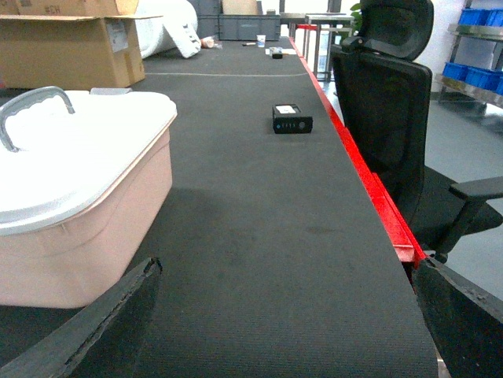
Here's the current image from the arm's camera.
Please find the distance between the grey handle and the gripper's fingertips.
The fingertips are 38.1 cm from the grey handle.
